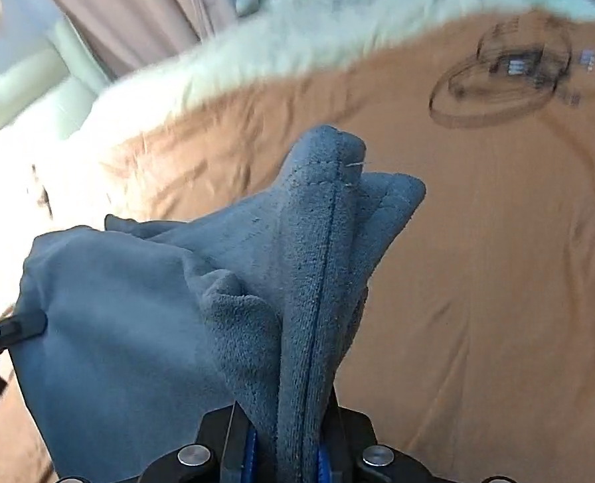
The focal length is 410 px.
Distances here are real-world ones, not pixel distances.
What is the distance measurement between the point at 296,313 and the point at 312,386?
0.02 meters

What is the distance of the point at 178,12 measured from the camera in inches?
55.65

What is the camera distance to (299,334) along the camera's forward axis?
9.0cm

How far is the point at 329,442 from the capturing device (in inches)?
3.18

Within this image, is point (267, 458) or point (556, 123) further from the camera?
point (556, 123)

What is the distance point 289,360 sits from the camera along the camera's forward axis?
0.09 metres

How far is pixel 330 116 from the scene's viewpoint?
0.63 metres

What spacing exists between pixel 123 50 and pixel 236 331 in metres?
1.83

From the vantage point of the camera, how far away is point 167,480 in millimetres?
66

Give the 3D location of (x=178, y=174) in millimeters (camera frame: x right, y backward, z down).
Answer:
(-219, -749, -127)

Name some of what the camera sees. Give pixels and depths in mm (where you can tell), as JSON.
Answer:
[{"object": "garment", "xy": [223, 302], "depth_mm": 98}, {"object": "bedspread", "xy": [555, 289]}]

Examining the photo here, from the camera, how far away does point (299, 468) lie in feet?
0.27

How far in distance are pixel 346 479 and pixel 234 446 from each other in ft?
0.08

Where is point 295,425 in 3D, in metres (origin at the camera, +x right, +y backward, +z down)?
(0.000, -0.084, 0.039)

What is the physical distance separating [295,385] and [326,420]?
1.2 centimetres

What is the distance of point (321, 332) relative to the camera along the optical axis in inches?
3.57

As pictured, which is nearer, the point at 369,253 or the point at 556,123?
the point at 369,253
